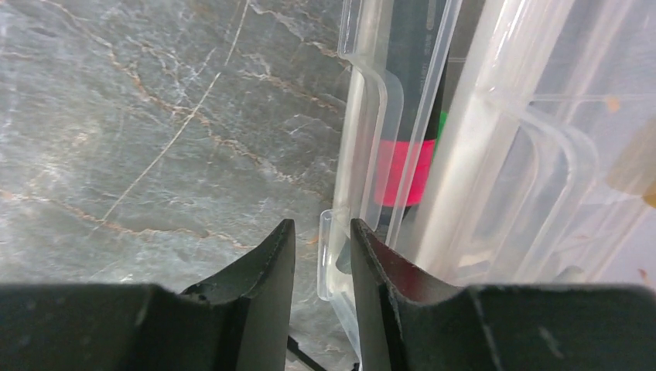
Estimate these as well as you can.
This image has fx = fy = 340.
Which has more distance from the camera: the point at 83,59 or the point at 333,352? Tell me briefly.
The point at 333,352, I'd say.
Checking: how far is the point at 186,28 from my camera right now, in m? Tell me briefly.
Close to 0.122 m.
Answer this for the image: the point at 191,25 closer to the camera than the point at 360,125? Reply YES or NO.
YES.
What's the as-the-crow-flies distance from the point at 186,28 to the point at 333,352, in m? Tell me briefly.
Estimated: 0.265 m.
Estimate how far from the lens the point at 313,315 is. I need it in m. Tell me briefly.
The camera is 0.246 m from the point at 313,315.
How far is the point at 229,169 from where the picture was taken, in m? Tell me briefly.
0.158 m or so.
